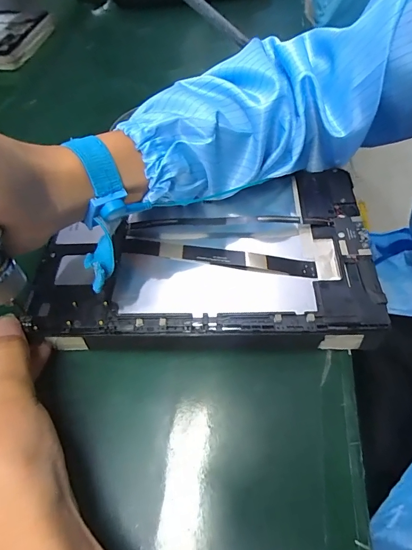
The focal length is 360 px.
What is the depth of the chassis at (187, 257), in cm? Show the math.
Opposite edges: (28, 292), (384, 292)
Real size ≈ 26.6 cm
Apparent size = 384 - 28 = 356 px
Depth = focal length · real size / apparent size = 360 · 26.6 / 356 = 26.9 cm
